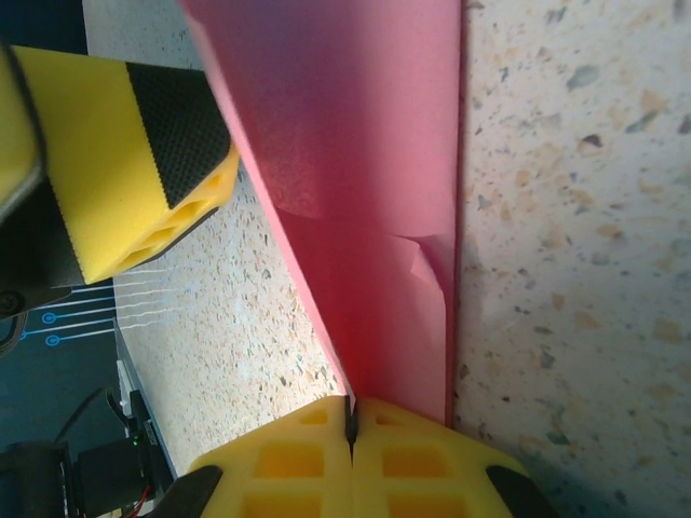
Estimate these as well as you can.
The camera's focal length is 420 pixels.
**How far the fingers are from the paper @ 368,162?**
approx 5.5 centimeters

